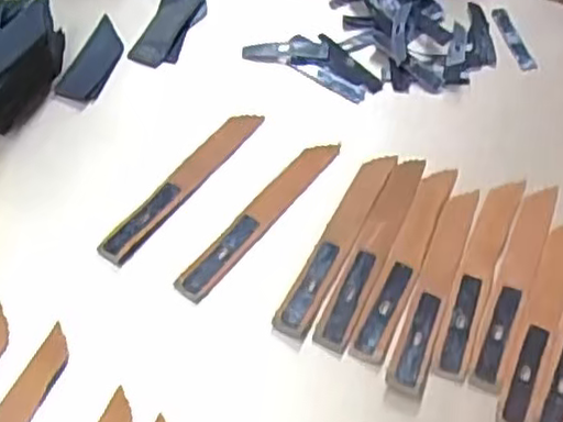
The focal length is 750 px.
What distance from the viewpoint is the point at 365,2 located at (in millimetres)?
493

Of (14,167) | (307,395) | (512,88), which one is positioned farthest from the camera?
(512,88)

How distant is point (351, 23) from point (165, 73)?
12.3 centimetres

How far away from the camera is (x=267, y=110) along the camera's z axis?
0.442 meters

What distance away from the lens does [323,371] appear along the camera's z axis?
0.360 meters

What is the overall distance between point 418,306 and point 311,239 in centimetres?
6.3

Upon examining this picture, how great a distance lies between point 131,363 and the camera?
0.353m

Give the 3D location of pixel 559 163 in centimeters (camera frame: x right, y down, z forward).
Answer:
(15.7, -2.7, 43.7)

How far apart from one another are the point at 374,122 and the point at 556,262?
0.125 meters

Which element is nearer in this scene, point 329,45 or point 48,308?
point 48,308

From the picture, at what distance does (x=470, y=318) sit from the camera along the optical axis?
14.80 inches

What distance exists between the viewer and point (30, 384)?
0.347 m

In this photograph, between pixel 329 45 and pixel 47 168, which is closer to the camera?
pixel 47 168

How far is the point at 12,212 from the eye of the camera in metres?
0.395

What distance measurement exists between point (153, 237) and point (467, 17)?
0.251 m

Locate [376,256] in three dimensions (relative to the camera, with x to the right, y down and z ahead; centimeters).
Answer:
(4.9, 2.3, 39.1)

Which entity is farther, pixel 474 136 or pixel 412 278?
pixel 474 136

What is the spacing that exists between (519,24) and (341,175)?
17.0 cm

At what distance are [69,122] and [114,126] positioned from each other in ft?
0.088

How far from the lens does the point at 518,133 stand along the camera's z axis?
0.445 m

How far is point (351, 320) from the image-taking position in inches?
14.66

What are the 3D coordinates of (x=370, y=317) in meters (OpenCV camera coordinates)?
(0.043, 0.052, 0.374)

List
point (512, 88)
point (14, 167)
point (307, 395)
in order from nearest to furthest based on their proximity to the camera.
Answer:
point (307, 395) → point (14, 167) → point (512, 88)
